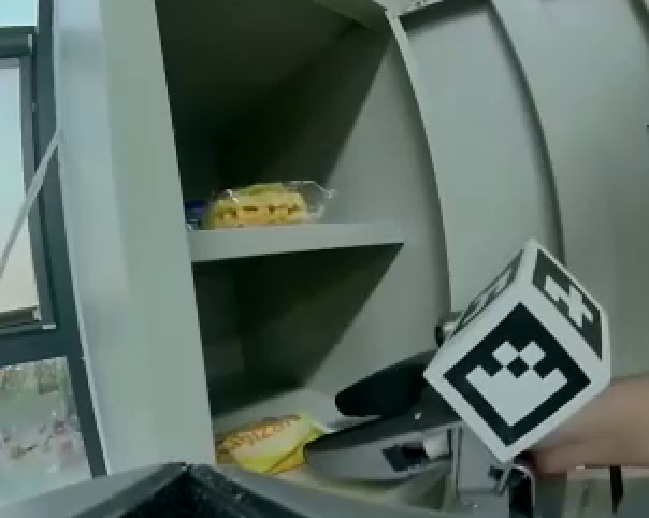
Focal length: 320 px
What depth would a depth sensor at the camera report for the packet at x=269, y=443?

24.2 cm

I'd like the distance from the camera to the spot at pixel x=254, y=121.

51.1 cm

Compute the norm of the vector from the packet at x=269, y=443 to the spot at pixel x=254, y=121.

46.6 cm

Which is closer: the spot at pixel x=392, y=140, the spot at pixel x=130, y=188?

the spot at pixel x=130, y=188

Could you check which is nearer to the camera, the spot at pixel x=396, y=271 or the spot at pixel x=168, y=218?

the spot at pixel x=168, y=218

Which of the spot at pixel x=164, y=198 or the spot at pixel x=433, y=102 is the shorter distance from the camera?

the spot at pixel x=164, y=198

